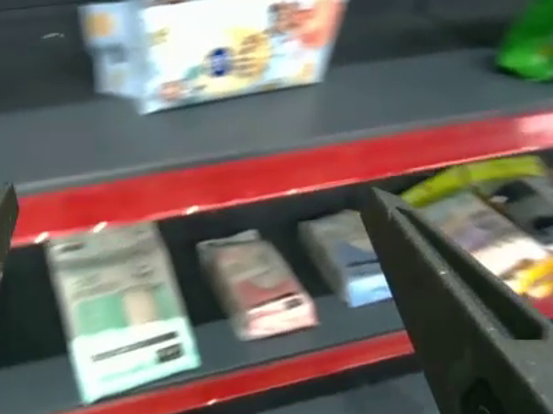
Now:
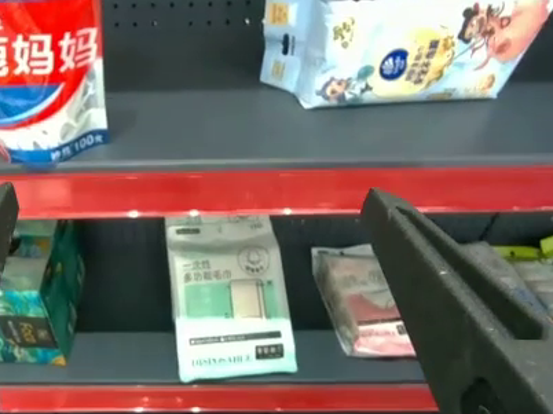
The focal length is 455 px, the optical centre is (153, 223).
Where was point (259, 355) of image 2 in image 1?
[161, 358]
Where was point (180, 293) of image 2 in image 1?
[73, 312]
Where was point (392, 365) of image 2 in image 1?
[285, 340]
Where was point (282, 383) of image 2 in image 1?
[190, 379]
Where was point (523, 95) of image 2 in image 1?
[343, 77]
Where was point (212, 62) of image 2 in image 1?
[57, 77]
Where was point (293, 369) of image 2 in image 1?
[195, 364]
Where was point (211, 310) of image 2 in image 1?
[105, 323]
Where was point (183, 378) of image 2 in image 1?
[87, 399]
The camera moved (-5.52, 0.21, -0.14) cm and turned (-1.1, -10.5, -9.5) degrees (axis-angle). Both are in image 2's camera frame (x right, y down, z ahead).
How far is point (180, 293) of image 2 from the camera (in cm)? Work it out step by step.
Match in image 1: (73, 312)
Lens distortion: small
Without the rotation = (73, 312) rotated by (1.1, 10.5, 9.5) degrees = (144, 294)
Shift in x = 144 - 180 = -36 px
Pixels from centre = 144 - 153 = -9 px
Depth = (focal length * move right - pixels from centre * move ahead) / shift = (455 * (-5.52) - (-9) * (-0.14)) / (-36) = (-2511.6 - 1.26) / (-36) = -2512.86 / (-36) = 69.8 cm
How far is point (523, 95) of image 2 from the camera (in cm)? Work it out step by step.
Match in image 1: (343, 77)
Lens distortion: too large to triangulate
Depth ≈ 44.1 cm
